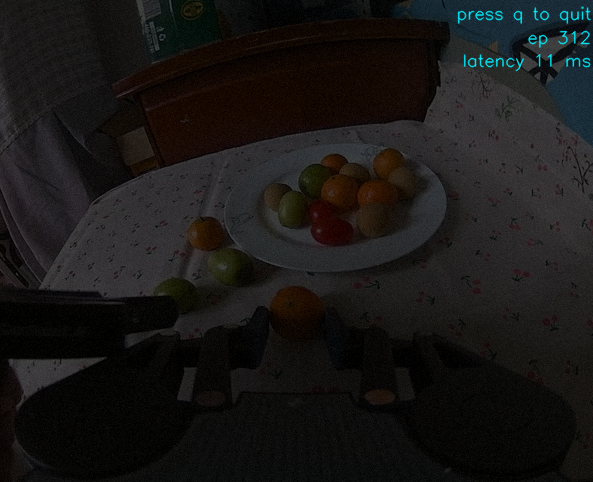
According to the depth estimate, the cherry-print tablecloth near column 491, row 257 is 0.182 m from the camera.
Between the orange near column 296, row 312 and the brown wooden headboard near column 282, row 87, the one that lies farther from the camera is the brown wooden headboard.
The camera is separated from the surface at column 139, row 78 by 0.313 m.
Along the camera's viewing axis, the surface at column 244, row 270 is 0.200 m out.
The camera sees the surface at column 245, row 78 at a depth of 0.344 m.
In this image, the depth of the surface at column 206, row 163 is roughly 0.395 m.
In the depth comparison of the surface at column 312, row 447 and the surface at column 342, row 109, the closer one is the surface at column 312, row 447.
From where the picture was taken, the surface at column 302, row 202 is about 0.233 m away.
